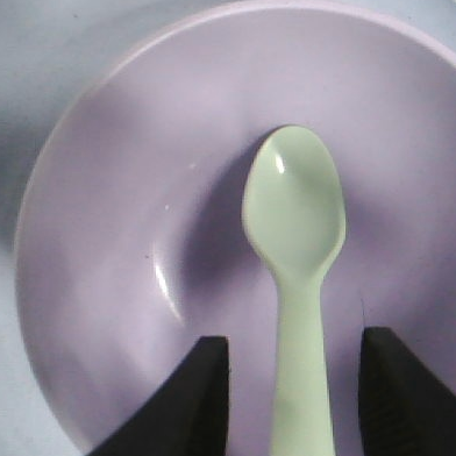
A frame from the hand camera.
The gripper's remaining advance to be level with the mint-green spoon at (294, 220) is 70 mm.
